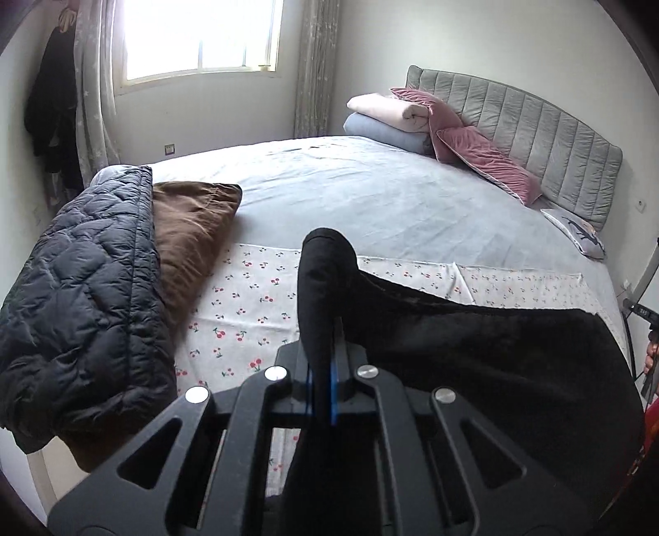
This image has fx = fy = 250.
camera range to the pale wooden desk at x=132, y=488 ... Not found.
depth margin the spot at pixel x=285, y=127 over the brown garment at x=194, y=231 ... 167 cm.
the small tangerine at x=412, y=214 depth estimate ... Small tangerine not visible.
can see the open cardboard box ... Nope.
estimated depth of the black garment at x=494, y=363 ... 21 cm.
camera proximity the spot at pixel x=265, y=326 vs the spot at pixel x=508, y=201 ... The spot at pixel x=265, y=326.
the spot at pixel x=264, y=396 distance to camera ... 6 cm.
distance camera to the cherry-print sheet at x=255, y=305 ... 33 cm.
